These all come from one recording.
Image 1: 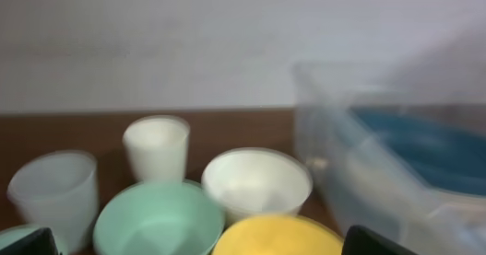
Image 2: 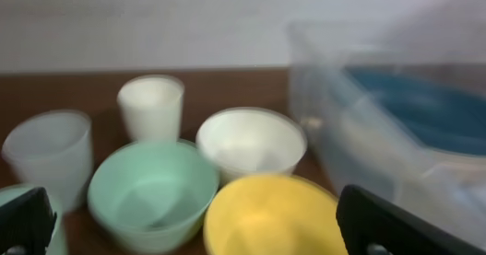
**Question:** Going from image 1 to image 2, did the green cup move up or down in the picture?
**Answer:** Up

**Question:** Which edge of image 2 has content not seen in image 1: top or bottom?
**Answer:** Bottom

